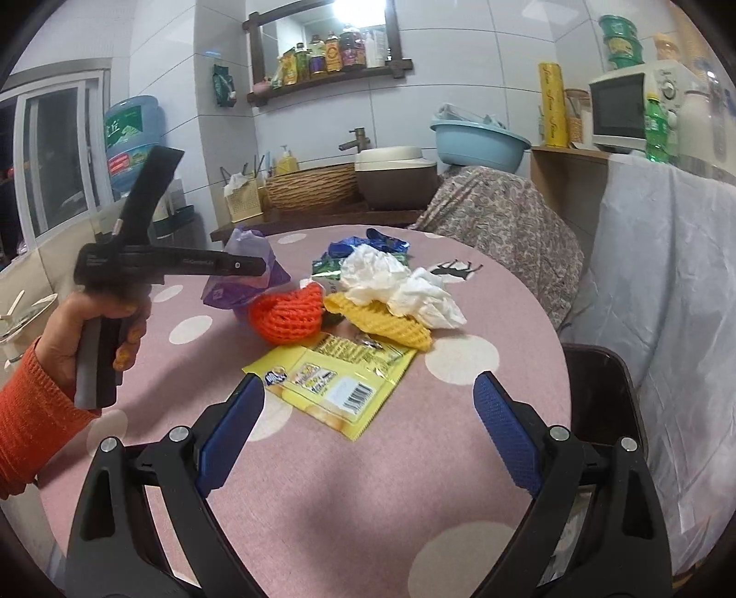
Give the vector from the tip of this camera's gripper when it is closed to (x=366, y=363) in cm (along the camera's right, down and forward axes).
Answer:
(-0.3, 2.1, 11.3)

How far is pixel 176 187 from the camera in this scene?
0.910m

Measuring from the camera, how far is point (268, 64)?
97.3 cm

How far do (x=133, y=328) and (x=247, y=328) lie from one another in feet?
0.553

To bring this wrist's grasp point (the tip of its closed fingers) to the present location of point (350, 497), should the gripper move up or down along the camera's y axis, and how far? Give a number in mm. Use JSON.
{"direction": "down", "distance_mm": 89}

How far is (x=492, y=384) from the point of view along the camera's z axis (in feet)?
0.311

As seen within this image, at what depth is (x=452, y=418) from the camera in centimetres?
19.1

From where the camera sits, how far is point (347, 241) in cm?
43.7

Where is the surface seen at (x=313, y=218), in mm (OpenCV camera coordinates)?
(-171, -246, 845)

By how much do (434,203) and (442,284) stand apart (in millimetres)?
577

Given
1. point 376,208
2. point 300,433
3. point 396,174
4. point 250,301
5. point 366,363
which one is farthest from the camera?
point 376,208

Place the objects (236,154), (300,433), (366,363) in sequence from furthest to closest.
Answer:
1. (236,154)
2. (366,363)
3. (300,433)

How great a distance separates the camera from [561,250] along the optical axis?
753 millimetres

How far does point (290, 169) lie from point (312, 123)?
9.50 inches

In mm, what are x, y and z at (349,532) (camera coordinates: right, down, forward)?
(-11, 138, 123)

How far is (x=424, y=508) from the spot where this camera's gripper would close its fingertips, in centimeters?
9.6

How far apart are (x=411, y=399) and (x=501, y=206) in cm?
70.0

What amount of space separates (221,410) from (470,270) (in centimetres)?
38.6

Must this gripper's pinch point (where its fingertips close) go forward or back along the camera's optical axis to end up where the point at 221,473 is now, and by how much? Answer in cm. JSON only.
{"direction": "back", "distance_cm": 6.3}

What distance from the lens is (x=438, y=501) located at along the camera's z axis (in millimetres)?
136

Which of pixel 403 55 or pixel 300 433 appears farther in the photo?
pixel 403 55

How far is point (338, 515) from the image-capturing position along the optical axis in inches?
5.25

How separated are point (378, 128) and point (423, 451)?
1.235m

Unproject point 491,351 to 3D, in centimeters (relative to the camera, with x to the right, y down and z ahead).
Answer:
(11.7, 5.2, 24.8)

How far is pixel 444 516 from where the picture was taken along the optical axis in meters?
0.126

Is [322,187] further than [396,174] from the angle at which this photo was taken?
Yes

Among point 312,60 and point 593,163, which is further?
point 312,60
